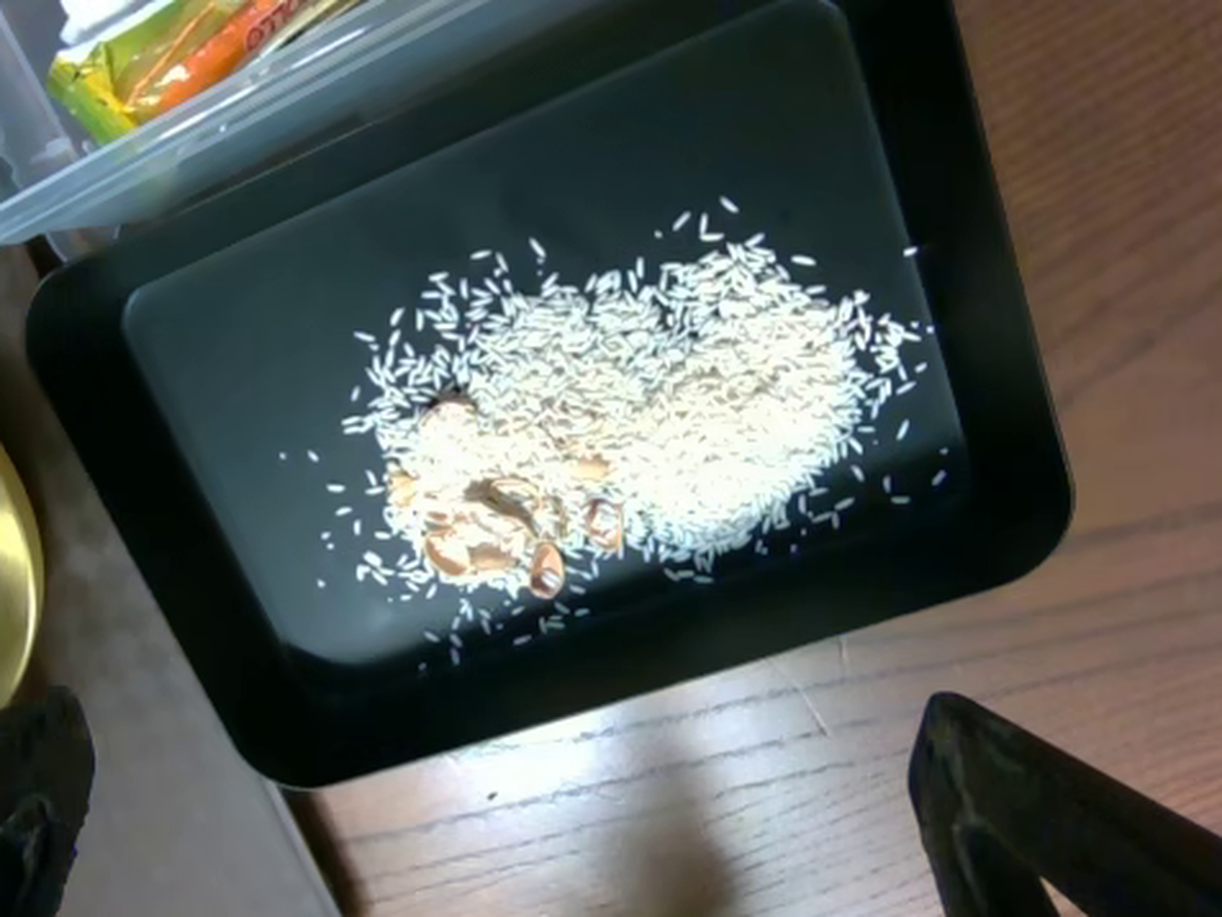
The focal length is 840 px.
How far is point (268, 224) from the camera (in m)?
0.268
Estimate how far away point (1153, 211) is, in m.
0.244
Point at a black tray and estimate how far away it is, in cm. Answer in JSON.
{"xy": [786, 104], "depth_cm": 24.4}
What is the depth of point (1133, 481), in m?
0.267
